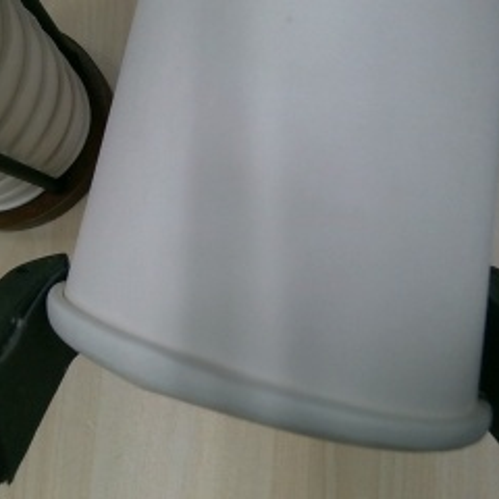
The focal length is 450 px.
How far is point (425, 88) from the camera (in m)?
0.06
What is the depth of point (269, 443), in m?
0.20
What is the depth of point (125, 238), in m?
0.07
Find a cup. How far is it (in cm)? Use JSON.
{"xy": [294, 208], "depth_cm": 5.7}
